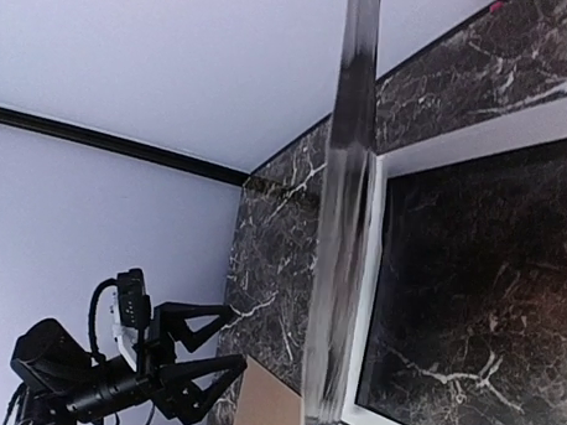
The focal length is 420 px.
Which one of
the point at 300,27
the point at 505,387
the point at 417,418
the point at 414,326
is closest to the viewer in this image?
the point at 505,387

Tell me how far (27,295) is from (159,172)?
16.55 inches

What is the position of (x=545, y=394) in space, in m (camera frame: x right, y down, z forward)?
(0.186, 0.126, 0.241)

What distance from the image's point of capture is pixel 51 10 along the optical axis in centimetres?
53.1

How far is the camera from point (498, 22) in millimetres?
375

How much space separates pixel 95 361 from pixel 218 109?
51.5 centimetres

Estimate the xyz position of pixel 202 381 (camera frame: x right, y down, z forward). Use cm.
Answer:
(-20.8, 42.2, 100.1)

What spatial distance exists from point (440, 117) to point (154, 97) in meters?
0.537

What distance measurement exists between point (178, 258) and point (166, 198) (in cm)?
14.5

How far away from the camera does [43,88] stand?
75.7 cm

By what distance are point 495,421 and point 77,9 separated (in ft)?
2.321

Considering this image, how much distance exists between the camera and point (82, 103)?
2.630ft

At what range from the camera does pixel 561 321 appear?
25.0 cm

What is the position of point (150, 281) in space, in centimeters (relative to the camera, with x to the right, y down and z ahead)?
(-30.3, 15.4, 92.4)

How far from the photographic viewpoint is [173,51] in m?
0.619

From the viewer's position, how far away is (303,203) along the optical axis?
2.253 ft

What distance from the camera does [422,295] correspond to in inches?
15.39

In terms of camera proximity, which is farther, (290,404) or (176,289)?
(176,289)

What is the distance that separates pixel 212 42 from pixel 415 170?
1.156 feet

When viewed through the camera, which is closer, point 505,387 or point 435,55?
point 505,387

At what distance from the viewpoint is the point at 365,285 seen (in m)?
0.475

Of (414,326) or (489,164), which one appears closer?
(489,164)

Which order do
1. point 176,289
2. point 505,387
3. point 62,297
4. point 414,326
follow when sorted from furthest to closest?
point 176,289
point 62,297
point 414,326
point 505,387
